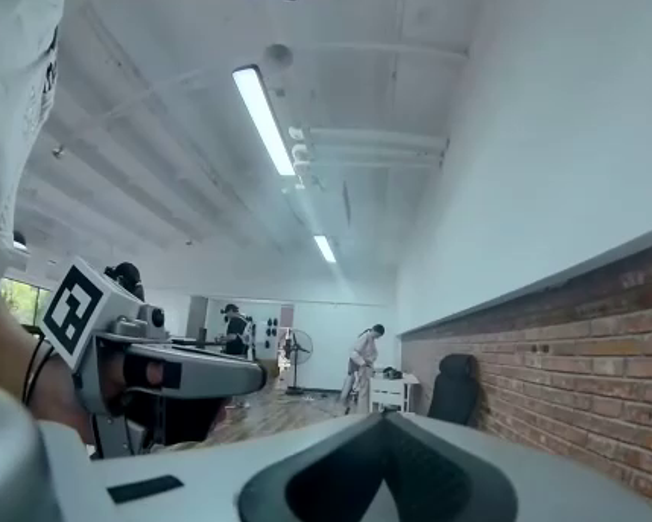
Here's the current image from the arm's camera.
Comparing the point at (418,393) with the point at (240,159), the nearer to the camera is the point at (418,393).
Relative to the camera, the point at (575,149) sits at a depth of 0.38 meters.
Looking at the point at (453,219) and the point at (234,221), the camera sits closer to the point at (453,219).
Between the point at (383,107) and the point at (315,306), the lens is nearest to the point at (383,107).
